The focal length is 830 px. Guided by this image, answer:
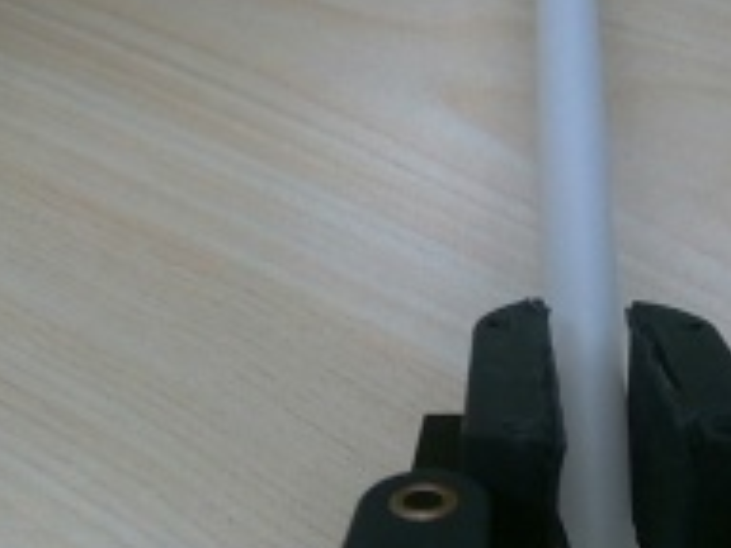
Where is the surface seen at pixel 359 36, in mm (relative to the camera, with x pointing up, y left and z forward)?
(53, 0, 189)

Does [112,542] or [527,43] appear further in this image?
[527,43]

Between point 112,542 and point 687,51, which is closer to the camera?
point 112,542

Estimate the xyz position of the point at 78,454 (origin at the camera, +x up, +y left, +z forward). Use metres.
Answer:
(-0.032, 0.049, 0.154)

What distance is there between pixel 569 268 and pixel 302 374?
0.180 ft

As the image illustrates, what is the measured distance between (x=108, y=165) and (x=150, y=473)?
0.226ft

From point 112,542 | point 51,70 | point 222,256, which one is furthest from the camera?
point 51,70

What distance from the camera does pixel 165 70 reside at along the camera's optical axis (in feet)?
0.641

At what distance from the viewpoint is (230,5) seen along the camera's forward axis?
0.202m

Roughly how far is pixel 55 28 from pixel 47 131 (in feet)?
0.100

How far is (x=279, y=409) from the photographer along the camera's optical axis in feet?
0.490

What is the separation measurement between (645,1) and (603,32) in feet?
0.043

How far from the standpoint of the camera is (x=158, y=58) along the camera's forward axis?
7.78 inches

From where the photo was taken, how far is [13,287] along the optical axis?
17.4cm

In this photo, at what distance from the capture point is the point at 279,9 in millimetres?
198

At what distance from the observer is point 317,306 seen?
6.22 inches

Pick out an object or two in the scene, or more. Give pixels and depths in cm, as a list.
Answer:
- white rod (576, 146): 13.9 cm

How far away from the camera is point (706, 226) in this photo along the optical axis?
0.148 meters
